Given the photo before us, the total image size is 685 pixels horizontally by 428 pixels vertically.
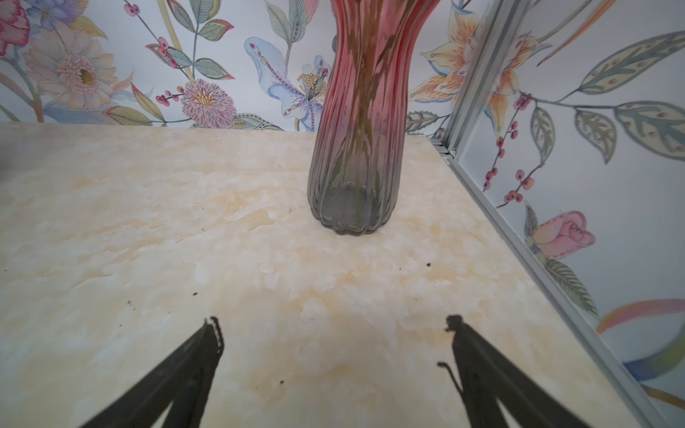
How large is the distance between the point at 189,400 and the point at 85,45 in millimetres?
509

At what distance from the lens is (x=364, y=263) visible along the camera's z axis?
243 mm

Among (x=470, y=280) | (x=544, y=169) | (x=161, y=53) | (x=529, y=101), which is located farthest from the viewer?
(x=161, y=53)

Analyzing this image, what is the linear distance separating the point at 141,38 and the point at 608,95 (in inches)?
23.62

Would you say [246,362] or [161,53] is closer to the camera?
[246,362]

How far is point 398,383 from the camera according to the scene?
0.562 ft

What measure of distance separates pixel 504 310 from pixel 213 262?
27.4 cm

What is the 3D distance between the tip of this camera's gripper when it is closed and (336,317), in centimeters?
11.2

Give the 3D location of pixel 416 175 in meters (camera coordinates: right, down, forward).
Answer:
(0.125, -0.043, 0.365)

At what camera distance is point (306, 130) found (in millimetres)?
469

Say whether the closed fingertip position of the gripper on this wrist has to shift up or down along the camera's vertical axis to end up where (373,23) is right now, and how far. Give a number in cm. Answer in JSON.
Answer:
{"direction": "up", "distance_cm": 16.3}

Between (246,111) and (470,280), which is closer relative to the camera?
(470,280)

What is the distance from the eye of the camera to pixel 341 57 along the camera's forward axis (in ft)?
0.61

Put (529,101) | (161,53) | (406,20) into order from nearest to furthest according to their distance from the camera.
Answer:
(406,20) → (529,101) → (161,53)

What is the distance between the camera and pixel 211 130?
415 millimetres

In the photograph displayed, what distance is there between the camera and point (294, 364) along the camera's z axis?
6.86 inches

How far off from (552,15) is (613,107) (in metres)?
0.15

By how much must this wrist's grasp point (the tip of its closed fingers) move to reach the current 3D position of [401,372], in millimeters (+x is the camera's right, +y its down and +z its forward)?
(49, 64, 81)

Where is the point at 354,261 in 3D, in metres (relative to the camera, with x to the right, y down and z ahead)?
(0.020, 0.053, 0.243)

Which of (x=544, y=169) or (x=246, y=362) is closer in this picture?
(x=246, y=362)

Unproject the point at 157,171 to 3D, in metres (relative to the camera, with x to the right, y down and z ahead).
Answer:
(-0.237, -0.042, 0.321)

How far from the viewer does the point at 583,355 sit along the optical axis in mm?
194

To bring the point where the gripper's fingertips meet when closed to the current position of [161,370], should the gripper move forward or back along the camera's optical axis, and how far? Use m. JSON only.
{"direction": "back", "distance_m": 0.026}

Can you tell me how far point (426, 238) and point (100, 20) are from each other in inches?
20.67

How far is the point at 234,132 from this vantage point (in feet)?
1.36

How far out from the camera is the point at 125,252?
22.9 centimetres

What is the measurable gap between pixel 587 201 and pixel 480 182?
0.553ft
